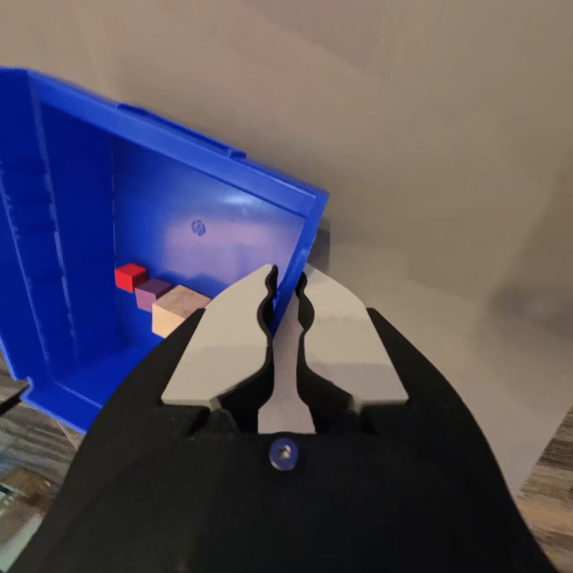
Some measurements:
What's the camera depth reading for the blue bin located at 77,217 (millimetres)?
207 millimetres
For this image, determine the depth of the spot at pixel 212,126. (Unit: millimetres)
182 millimetres
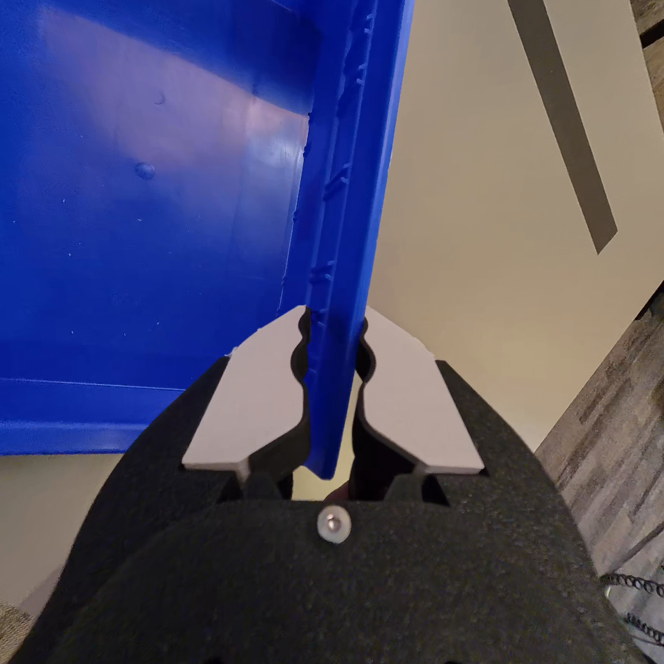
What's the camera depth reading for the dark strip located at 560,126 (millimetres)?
291 millimetres
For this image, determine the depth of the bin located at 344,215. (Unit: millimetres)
130 millimetres
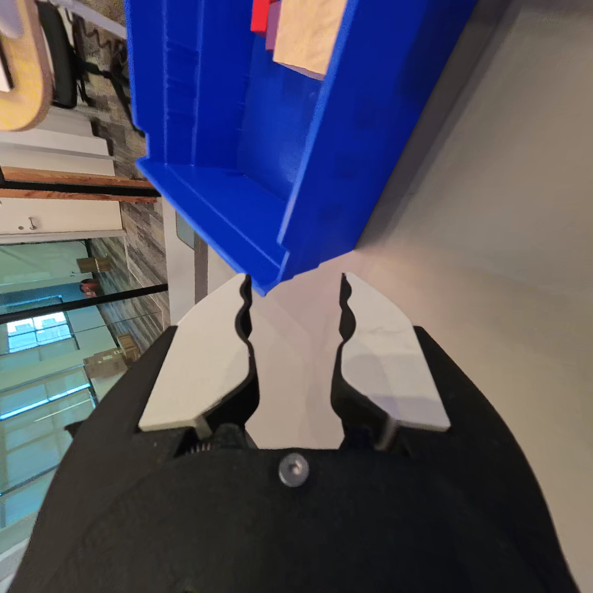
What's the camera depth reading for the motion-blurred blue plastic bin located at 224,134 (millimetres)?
269 millimetres
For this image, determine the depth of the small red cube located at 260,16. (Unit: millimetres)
196 millimetres
